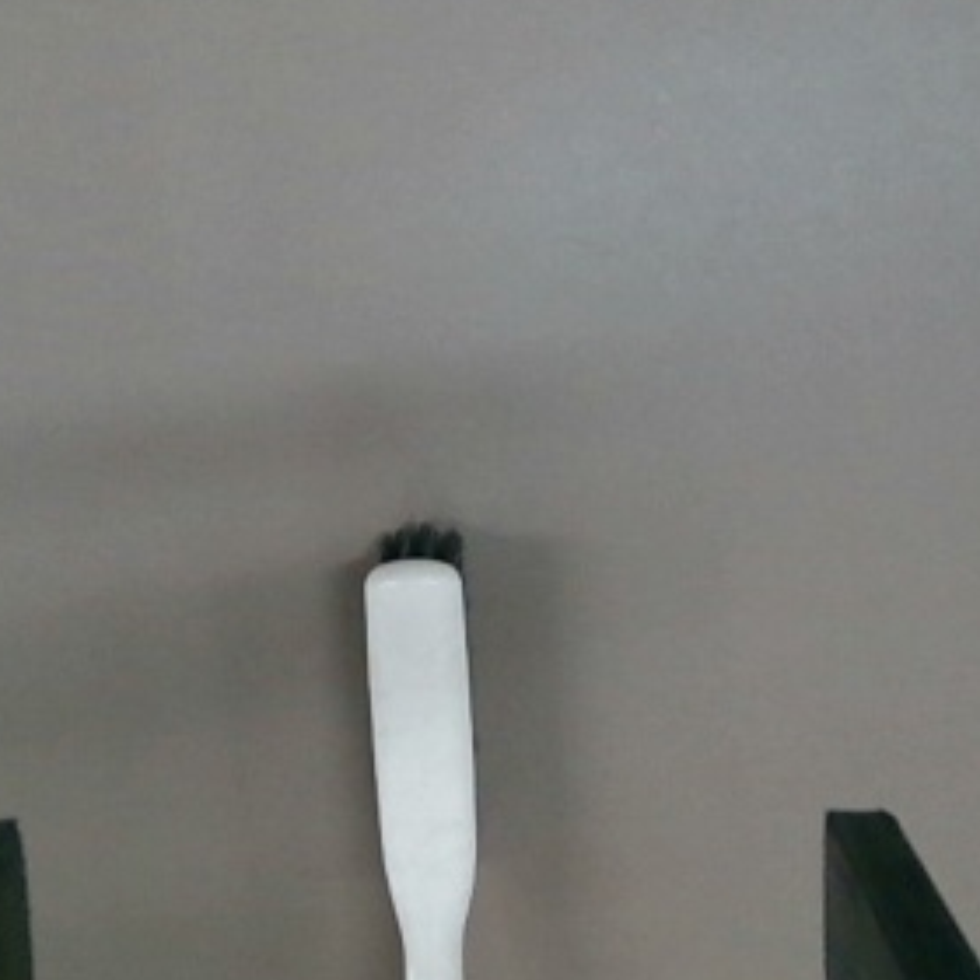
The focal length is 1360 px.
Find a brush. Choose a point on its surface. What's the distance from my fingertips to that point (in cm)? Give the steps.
Where the fingertips would meet: at (426, 838), depth ≈ 16.4 cm
Brush: at (418, 617), depth ≈ 52.2 cm
Forward = object depth − fingertip depth = 52.2 − 16.4 = 35.8 cm
Right of the fingertips ≈ -2.7 cm
Down from the fingertips ≈ 4.5 cm
Straight-line distance = √(forward² + right² + down²) = √(35.8² + (-2.7)² + 4.5²) = 36.2 cm
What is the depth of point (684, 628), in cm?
57.7
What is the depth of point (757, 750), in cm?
58.1
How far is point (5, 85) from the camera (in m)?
0.564
